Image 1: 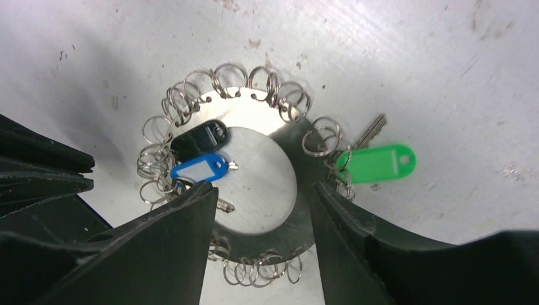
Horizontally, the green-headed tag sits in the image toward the right.
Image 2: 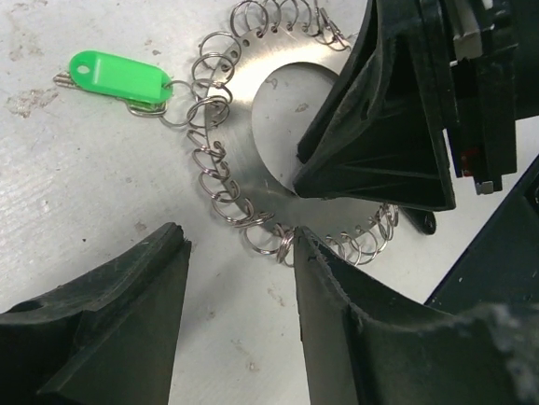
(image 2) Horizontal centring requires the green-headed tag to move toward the right.
